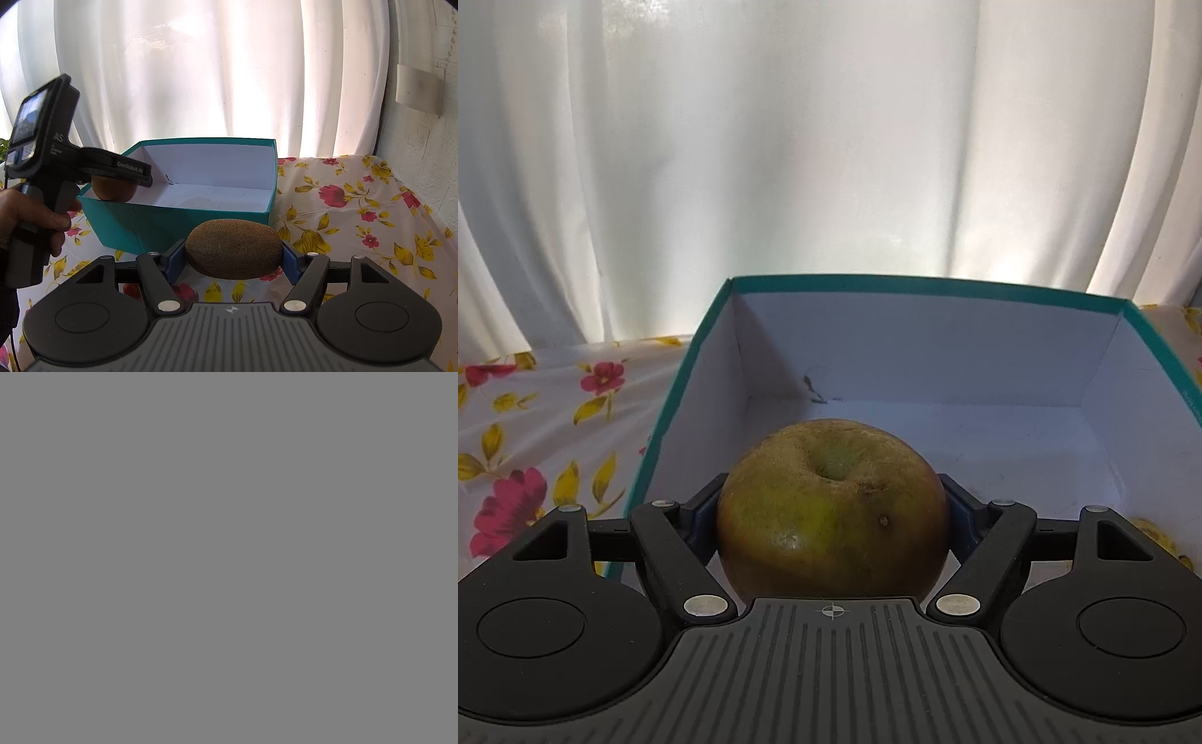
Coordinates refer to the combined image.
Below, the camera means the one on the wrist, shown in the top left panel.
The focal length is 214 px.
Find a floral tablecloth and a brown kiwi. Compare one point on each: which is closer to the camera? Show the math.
Floral tablecloth: at (358, 217), depth ≈ 33.8 cm
Brown kiwi: at (233, 247), depth ≈ 11.3 cm
Depths: 11.3 < 33.8
Answer: brown kiwi
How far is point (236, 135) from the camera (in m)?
0.509
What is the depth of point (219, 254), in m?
0.112
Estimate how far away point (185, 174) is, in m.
0.449
